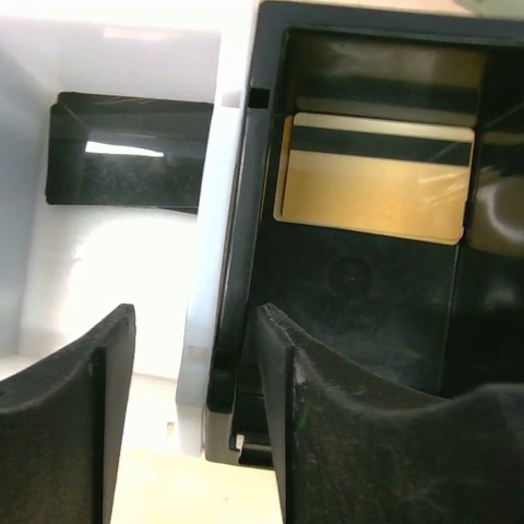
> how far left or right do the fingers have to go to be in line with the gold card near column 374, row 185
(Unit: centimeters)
From here, 9.0 cm to the right.
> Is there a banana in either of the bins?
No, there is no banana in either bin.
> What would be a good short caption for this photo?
Cards sorted into two plastic bins
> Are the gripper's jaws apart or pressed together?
The gripper's jaws are apart.
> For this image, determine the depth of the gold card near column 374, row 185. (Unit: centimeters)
Close to 21.5 cm.
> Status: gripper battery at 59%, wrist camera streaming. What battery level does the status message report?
The gripper battery is at 59%.
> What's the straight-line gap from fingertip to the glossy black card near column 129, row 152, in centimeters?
Approximately 11.1 cm.
